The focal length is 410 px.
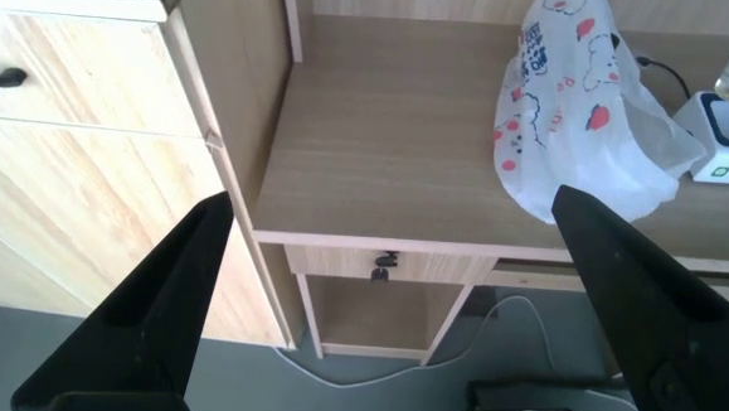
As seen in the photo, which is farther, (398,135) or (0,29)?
(398,135)

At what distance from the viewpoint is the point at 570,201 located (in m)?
0.123

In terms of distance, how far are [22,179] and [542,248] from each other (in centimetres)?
63.5

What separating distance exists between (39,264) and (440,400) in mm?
897

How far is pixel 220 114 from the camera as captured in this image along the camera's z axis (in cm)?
42.9

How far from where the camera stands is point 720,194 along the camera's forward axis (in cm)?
54.5

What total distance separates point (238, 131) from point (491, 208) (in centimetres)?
31.2

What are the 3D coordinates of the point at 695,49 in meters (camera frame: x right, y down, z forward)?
(0.551, -0.259, 0.732)

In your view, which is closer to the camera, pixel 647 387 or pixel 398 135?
pixel 647 387

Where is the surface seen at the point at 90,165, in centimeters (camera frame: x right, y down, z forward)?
(-31.7, -4.6, 47.4)

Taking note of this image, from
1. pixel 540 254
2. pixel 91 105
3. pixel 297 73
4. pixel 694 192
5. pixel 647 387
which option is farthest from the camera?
pixel 297 73

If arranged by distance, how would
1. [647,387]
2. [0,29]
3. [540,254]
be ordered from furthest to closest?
[540,254], [0,29], [647,387]

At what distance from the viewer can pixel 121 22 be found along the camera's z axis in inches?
12.52

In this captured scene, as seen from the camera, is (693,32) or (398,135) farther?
(693,32)

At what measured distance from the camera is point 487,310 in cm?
115.6

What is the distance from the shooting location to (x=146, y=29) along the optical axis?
1.059ft

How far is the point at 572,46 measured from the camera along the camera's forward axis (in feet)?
1.650

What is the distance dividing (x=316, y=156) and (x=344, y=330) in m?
0.568

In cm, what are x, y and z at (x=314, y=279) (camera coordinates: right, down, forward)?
(-9.4, 13.3, 75.5)

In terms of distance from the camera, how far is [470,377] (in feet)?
3.439

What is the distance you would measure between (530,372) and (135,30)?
109.7cm

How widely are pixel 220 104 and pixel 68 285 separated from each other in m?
0.640

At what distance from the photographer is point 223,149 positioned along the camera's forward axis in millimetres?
453
